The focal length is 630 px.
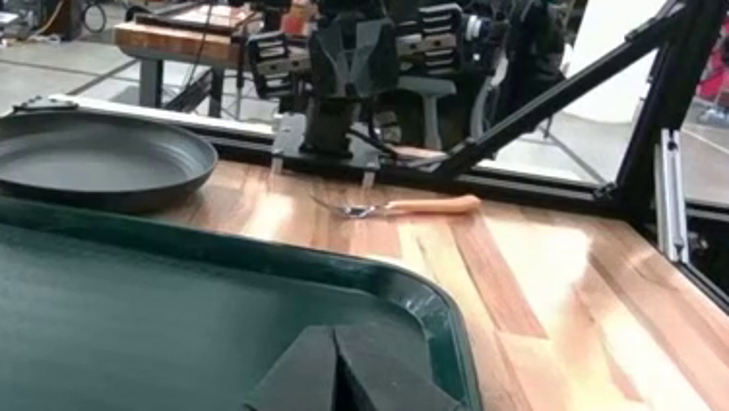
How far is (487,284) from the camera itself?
1.793 ft

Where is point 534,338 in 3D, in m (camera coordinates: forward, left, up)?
(0.476, -0.123, -0.098)

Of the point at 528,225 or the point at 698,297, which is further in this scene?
the point at 528,225

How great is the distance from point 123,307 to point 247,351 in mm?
94

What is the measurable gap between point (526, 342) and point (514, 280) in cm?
10.1

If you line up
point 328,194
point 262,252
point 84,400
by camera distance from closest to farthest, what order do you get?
point 84,400 → point 262,252 → point 328,194

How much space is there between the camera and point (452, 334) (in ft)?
1.382

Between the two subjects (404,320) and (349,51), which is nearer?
(404,320)

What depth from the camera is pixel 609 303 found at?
1.830ft

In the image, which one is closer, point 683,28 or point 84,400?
point 84,400

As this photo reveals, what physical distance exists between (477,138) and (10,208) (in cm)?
50.3

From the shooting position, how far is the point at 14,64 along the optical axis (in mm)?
4188

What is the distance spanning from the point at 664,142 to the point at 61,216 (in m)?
0.630

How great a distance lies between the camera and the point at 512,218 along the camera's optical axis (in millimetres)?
719

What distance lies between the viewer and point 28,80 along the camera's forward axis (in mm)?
3862

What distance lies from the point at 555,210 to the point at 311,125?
0.301 m

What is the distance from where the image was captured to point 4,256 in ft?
1.429

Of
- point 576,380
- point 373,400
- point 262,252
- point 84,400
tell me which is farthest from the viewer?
point 262,252

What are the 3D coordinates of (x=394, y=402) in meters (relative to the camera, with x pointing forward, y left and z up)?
(0.075, -0.004, -0.024)

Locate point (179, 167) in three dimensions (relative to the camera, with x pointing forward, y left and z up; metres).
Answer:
(0.658, 0.199, 0.041)

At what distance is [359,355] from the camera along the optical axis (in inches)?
3.59

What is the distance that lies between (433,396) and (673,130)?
0.752m

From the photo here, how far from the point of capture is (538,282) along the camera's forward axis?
0.569m
